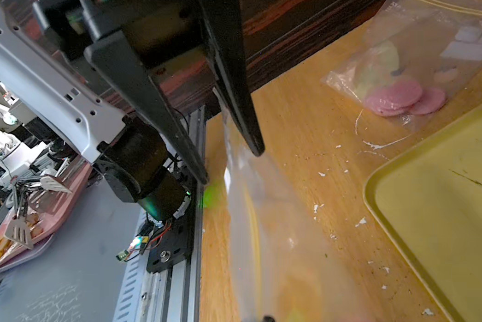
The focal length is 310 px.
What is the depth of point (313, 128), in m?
0.461
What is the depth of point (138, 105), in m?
0.159
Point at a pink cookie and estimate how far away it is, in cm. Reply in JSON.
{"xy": [431, 101], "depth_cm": 36.9}
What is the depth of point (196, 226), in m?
0.447
